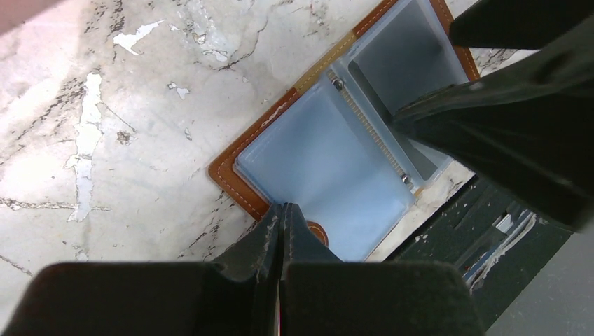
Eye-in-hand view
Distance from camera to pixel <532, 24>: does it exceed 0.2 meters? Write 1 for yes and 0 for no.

0

